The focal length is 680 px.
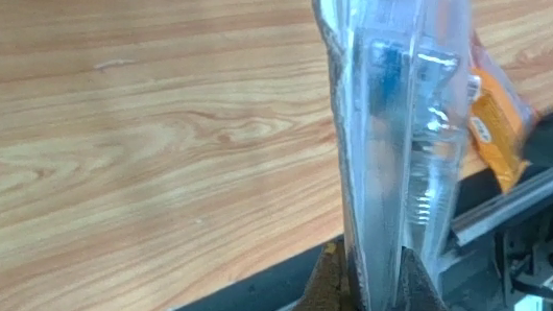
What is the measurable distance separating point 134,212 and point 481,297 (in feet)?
0.971

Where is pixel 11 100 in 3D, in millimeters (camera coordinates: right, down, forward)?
(-98, -20, 272)

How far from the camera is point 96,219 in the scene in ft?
0.982

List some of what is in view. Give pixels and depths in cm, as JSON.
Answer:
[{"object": "blister pack", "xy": [394, 94], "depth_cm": 11.5}]

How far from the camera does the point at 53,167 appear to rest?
0.286 metres

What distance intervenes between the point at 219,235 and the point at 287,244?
0.046 m

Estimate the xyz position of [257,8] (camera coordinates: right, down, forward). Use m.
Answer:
(-0.008, -0.071, 0.338)

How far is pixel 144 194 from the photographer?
0.312 metres

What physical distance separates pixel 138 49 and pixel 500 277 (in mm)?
337

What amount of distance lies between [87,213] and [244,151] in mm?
83

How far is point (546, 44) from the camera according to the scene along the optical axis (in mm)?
520

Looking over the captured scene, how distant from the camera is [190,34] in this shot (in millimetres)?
316

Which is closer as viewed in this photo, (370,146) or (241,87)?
(370,146)

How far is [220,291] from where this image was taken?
0.349 metres

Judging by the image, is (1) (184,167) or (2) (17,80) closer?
(2) (17,80)

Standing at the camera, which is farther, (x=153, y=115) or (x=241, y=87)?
(x=241, y=87)

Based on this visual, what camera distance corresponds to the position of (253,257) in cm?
35.7

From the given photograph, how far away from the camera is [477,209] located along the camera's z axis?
494 mm
